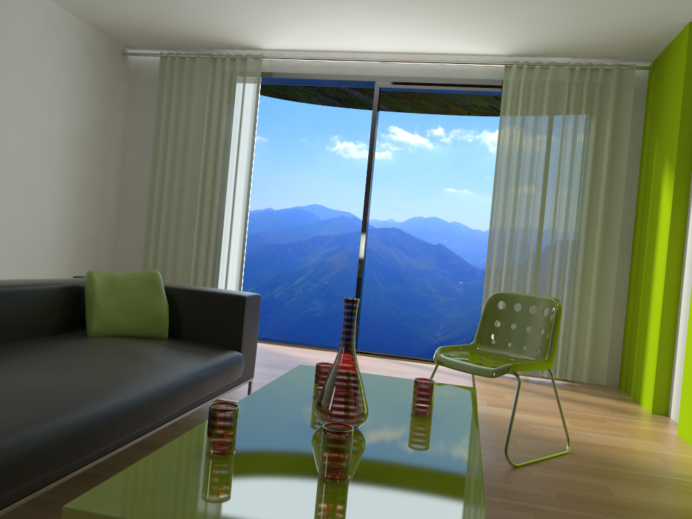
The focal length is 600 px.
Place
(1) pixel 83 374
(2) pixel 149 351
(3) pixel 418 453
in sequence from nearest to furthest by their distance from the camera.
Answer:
(3) pixel 418 453 < (1) pixel 83 374 < (2) pixel 149 351

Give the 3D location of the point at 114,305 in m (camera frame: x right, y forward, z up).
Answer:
(-1.13, 2.92, -0.23)

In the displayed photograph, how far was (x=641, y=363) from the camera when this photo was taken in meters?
4.35

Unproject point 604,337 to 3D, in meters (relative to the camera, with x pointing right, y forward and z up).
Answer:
(2.07, 4.80, -0.63)

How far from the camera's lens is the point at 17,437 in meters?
1.53

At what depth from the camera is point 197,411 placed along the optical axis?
3.09 meters

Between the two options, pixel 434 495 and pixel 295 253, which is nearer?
pixel 434 495

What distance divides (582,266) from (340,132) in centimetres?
741

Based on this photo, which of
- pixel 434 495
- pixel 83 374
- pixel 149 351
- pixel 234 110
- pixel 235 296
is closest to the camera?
pixel 434 495

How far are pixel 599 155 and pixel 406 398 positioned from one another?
11.2ft

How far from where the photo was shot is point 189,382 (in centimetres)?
242

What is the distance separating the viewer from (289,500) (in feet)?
4.18

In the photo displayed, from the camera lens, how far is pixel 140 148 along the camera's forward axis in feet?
18.9

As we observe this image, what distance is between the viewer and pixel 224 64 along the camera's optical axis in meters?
5.50

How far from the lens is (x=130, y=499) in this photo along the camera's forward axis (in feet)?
3.96

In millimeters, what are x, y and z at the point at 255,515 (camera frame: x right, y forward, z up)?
(-179, 1190, -508)

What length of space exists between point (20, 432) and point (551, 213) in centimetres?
426

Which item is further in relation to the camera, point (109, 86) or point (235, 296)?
point (109, 86)

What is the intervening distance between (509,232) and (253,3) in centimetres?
267

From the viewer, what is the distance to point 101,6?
4.69 meters

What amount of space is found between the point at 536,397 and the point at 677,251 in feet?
4.46

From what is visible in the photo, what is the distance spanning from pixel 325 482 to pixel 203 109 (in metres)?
4.70

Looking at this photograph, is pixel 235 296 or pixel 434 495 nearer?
pixel 434 495
